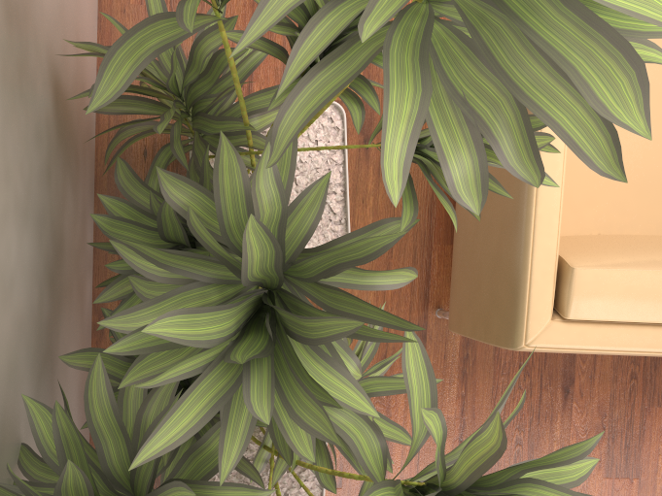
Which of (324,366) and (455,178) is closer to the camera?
(455,178)

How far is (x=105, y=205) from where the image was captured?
1893 mm

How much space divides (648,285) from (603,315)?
12cm

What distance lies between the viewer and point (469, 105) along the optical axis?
116 cm

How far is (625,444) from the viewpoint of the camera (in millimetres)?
2796

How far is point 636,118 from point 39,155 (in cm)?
133

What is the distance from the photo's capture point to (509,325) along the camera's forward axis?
200 centimetres

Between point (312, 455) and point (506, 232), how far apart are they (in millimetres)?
889

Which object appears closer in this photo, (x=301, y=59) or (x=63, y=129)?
(x=301, y=59)

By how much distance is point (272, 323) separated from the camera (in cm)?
135

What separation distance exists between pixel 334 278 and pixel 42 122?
2.41 ft

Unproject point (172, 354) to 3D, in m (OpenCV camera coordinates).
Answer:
(-0.26, 0.17, 1.38)

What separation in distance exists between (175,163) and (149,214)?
2.37 ft

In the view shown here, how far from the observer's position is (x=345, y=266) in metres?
1.45

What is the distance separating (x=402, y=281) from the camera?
1.71 metres

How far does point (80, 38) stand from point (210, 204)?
100 centimetres

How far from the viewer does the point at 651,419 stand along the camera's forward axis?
2.81 metres

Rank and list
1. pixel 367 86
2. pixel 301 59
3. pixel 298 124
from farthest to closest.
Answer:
pixel 367 86 > pixel 298 124 > pixel 301 59

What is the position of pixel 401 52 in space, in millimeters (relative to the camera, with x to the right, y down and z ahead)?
(87, -237, 1088)

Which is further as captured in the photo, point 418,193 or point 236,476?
point 418,193

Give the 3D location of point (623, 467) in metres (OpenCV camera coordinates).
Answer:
(0.97, 0.73, 2.79)

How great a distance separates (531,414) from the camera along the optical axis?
2757 millimetres

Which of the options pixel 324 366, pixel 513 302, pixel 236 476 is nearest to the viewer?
pixel 324 366
